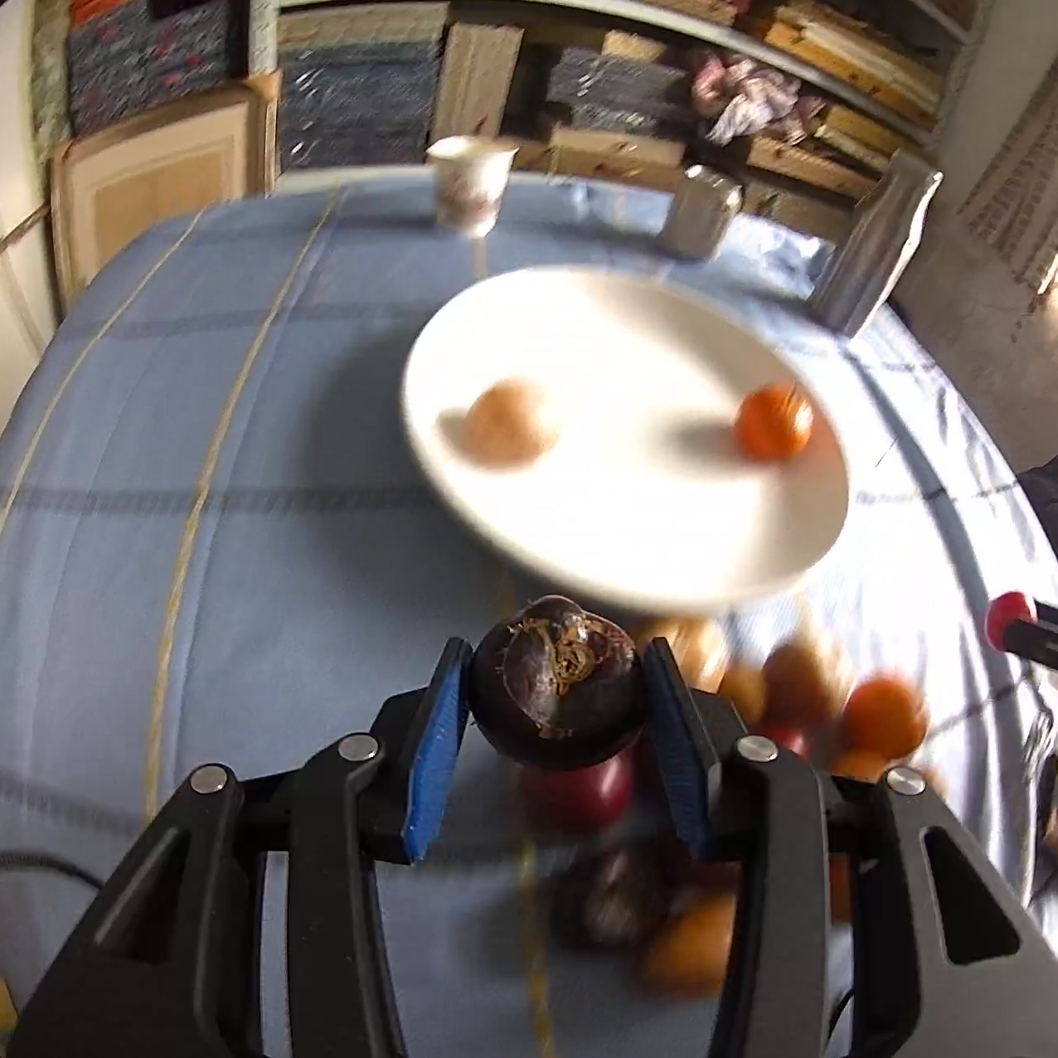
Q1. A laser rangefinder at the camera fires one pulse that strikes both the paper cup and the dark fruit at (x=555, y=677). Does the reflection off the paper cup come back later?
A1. Yes.

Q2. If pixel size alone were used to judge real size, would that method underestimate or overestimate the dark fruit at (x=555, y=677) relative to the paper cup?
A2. Overestimate.

